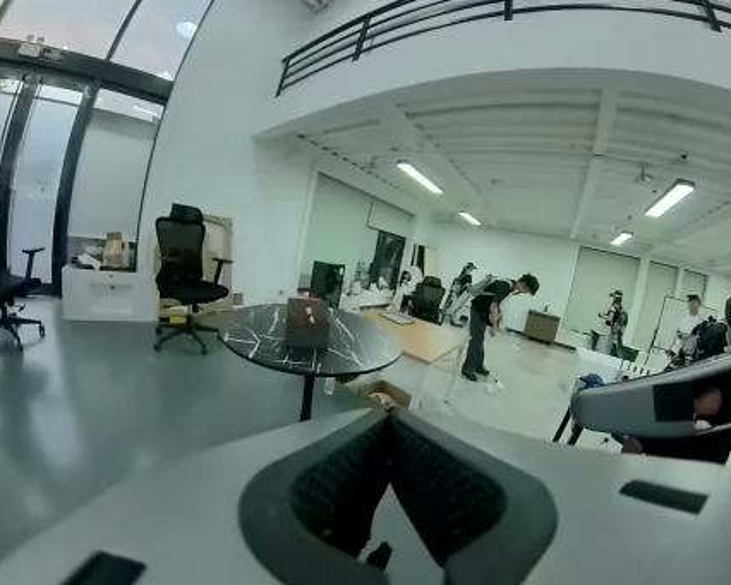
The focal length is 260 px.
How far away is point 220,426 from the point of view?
1.39 m

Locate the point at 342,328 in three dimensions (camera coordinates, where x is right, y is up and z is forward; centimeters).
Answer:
(-11.2, -17.4, 124.3)

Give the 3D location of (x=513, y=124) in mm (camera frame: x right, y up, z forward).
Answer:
(1476, 1705, 2083)

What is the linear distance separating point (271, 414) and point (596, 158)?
357.9 cm

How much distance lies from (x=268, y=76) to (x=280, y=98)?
0.83 meters

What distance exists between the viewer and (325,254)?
5182 millimetres

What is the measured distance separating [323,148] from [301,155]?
1.506 feet

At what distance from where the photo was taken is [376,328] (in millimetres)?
1334

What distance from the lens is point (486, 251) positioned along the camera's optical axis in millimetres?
6511

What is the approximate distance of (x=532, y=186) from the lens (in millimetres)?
3440

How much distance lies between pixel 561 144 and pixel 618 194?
1591mm

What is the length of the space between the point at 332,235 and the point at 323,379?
3.61 m

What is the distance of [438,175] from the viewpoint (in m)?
4.02

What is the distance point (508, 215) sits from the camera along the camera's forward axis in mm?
5526

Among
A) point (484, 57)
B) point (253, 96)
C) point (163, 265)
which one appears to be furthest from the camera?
point (253, 96)

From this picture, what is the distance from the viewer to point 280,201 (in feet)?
12.84

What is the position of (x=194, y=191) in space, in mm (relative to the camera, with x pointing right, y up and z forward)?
(-2219, 1282, 2921)

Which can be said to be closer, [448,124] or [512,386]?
[448,124]

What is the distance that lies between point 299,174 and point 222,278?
2.10 m

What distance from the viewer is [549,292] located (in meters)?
5.68

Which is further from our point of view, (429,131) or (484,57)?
(429,131)

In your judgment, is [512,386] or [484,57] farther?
[512,386]

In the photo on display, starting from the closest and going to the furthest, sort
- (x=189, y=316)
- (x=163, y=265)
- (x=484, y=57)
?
1. (x=484, y=57)
2. (x=163, y=265)
3. (x=189, y=316)
